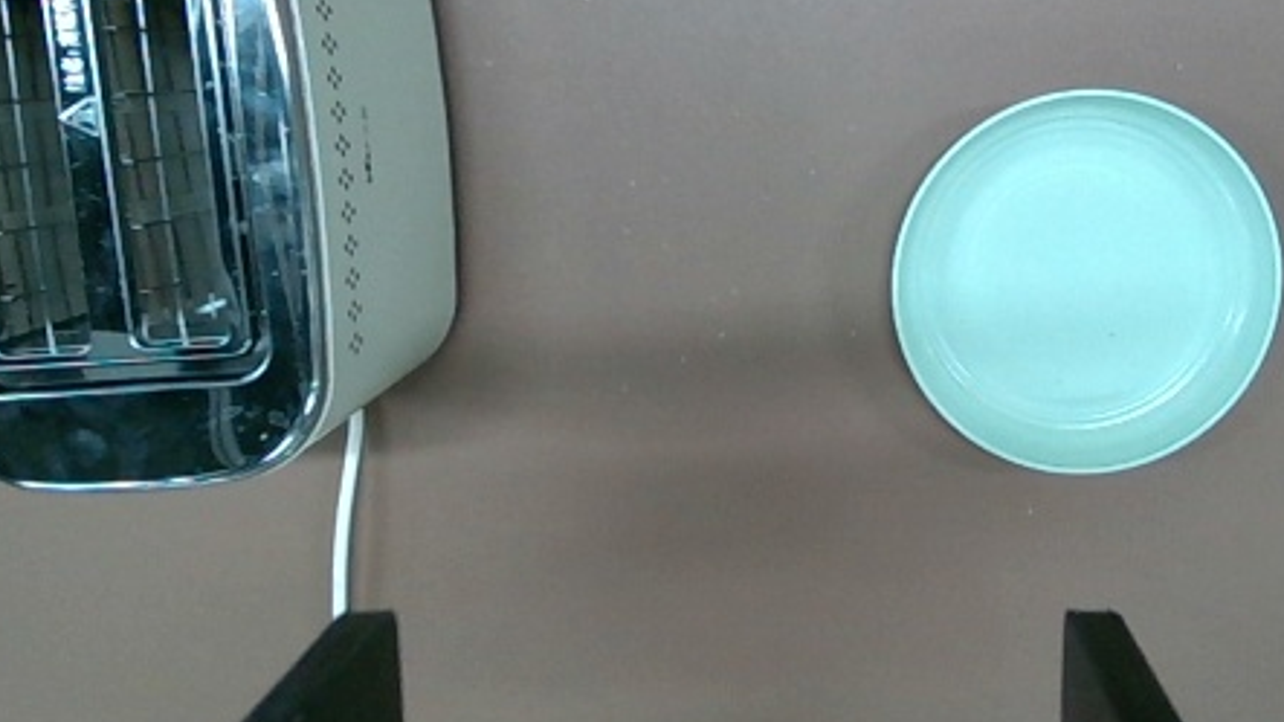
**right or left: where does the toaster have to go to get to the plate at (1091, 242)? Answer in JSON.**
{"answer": "right"}

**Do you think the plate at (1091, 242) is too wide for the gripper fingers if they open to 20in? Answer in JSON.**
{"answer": false}

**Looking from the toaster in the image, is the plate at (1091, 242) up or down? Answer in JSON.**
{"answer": "down"}

